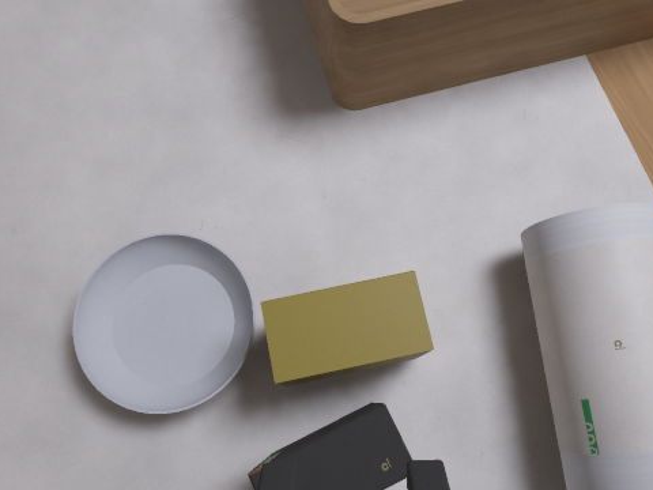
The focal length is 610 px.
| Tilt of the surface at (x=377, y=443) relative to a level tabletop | 0° |
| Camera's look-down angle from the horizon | 76° |
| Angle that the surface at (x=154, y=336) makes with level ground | 0° |
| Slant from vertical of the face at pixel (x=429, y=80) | 0° |
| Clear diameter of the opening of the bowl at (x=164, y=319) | 7.9 centimeters |
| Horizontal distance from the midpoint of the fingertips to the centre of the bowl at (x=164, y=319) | 9.6 centimeters |
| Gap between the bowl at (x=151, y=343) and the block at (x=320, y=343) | 0.6 centimeters |
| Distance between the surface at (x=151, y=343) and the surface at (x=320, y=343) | 9.5 centimeters |
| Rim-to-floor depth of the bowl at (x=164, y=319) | 1.5 centimeters |
